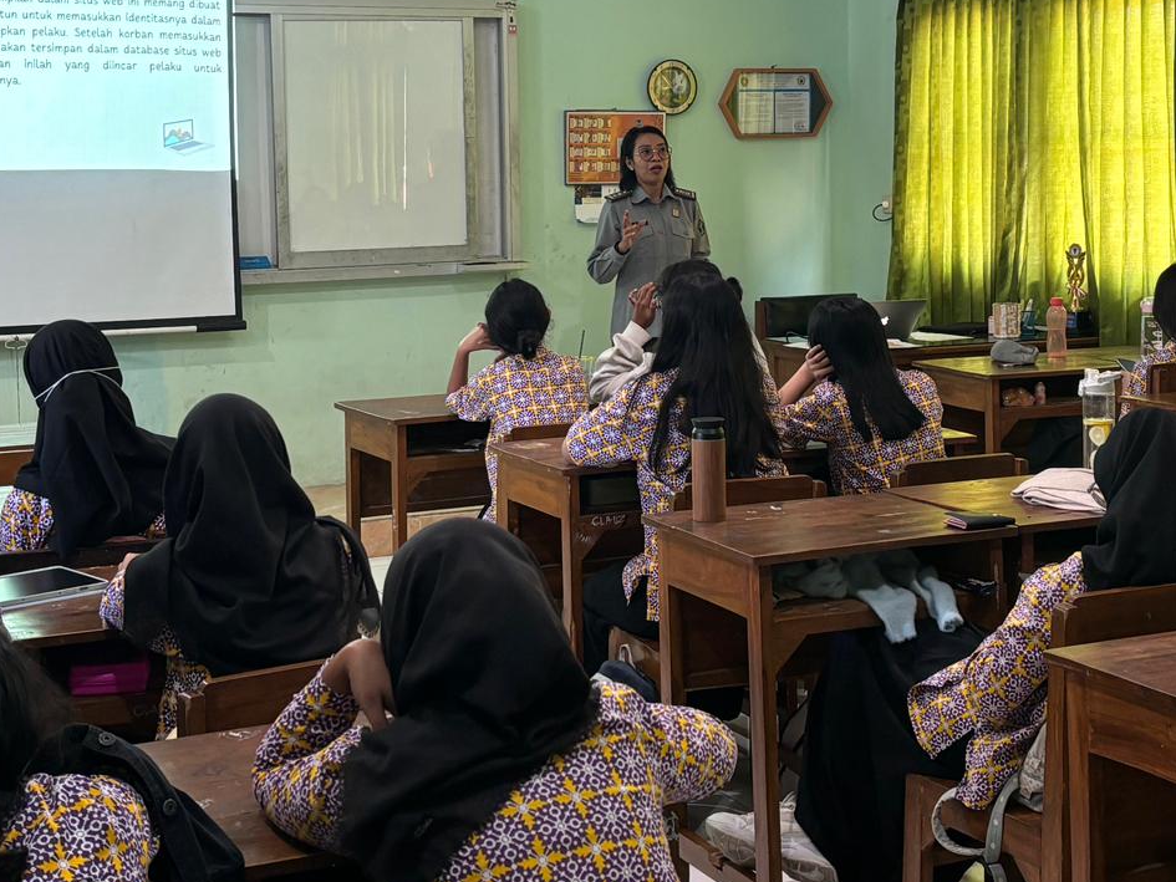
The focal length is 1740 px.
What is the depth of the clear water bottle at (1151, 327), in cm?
585.9
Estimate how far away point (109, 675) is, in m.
3.051
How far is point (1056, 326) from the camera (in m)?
6.355
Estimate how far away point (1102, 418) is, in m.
4.125
